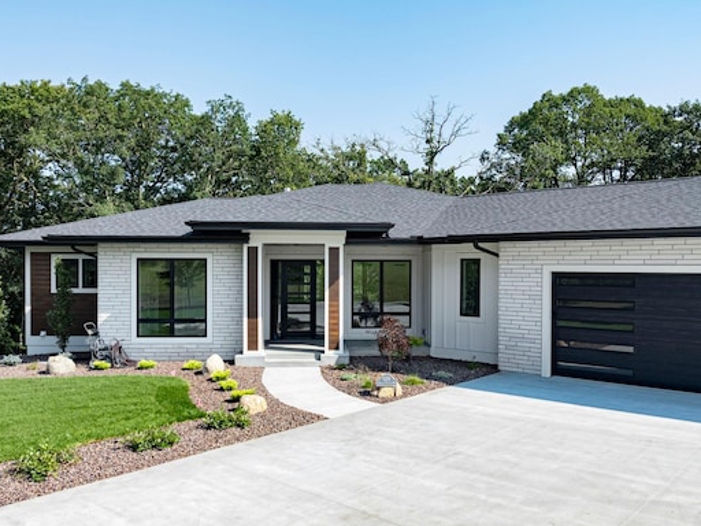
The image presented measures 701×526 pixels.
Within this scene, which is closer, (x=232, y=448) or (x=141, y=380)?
(x=232, y=448)

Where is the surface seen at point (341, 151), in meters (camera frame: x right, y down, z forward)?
(-0.57, -7.28, 34.62)

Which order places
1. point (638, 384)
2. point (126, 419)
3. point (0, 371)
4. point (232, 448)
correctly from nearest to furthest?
point (232, 448) < point (126, 419) < point (638, 384) < point (0, 371)

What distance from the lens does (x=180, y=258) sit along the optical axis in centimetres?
1287

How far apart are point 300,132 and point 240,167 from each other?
4266mm

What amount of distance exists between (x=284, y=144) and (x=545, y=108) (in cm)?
1956

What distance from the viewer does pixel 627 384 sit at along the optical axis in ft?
32.4

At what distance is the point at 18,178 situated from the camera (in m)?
26.2

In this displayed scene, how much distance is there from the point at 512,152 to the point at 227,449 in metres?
33.9

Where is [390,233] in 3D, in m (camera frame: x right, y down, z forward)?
(1.04, -0.76, 13.56)

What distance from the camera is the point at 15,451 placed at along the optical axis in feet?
21.0

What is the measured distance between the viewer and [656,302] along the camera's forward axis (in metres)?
9.56

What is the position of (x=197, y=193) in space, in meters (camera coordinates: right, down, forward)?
(-8.15, -3.69, 28.35)

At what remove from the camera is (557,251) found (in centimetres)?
1063

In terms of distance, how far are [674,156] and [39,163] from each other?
1407 inches

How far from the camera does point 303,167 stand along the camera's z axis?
31108mm

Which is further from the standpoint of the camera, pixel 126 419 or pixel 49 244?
pixel 49 244

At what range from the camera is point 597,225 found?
10.0 meters

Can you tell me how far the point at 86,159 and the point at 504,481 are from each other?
26802 mm

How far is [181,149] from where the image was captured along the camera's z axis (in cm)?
2952

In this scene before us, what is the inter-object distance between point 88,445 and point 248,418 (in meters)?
2.07

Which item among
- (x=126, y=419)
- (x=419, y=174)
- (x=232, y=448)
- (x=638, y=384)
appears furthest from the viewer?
(x=419, y=174)

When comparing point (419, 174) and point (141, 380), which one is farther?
point (419, 174)
